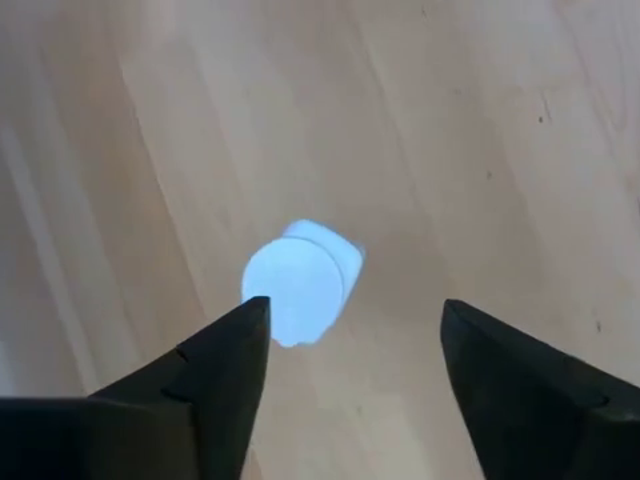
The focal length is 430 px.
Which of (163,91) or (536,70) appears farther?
(163,91)

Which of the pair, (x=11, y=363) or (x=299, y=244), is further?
(x=11, y=363)

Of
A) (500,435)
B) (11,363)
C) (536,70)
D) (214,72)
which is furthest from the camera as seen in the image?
(11,363)

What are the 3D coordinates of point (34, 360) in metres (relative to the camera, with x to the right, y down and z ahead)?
(-0.185, 0.078, 0.275)

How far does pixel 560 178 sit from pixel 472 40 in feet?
0.282

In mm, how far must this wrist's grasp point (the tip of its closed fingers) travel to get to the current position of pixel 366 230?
135

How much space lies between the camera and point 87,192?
0.875 feet

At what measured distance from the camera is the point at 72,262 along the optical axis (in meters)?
0.269

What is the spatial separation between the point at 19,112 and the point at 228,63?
5.59 inches

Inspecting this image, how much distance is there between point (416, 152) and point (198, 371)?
0.639ft

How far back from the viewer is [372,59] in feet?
0.779

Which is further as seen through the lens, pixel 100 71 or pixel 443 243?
pixel 100 71

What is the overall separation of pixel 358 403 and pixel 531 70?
203mm

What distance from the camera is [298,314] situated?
0.160 m

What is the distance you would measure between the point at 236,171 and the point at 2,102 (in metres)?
0.165

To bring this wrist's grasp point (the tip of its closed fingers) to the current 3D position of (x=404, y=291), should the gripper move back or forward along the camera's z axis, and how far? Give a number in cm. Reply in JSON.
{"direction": "forward", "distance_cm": 12.9}

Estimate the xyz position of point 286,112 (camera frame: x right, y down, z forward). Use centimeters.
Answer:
(-1.9, -7.2, 24.6)

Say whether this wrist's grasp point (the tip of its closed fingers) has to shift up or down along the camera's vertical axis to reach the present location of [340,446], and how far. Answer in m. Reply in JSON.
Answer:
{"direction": "down", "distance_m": 0.099}

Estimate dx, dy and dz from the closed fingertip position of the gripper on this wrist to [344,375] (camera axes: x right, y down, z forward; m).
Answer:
(0.004, 0.057, 0.136)

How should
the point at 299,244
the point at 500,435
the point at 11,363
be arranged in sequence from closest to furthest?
the point at 500,435 < the point at 299,244 < the point at 11,363

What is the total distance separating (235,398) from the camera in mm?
77

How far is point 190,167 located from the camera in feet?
0.839

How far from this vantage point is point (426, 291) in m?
0.237

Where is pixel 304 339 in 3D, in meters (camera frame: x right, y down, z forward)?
(-0.006, 0.037, 0.161)

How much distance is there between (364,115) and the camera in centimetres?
23.9

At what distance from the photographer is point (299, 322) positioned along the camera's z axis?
0.526 ft

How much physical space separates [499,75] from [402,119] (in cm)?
5.5
